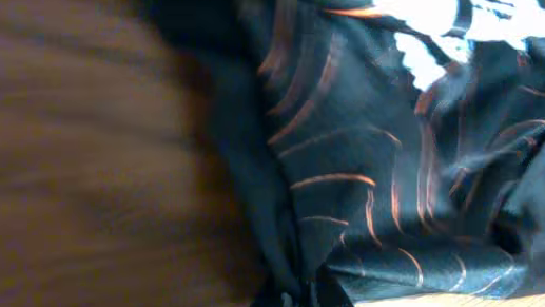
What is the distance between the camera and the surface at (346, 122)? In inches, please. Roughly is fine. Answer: 4 in
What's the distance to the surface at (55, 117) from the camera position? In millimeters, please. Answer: 66 mm
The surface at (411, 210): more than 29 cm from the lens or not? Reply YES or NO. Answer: NO
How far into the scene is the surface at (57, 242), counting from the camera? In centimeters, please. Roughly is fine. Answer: 7 cm
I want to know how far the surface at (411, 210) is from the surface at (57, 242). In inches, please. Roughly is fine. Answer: 4 in
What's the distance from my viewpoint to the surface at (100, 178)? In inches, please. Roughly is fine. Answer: 3 in
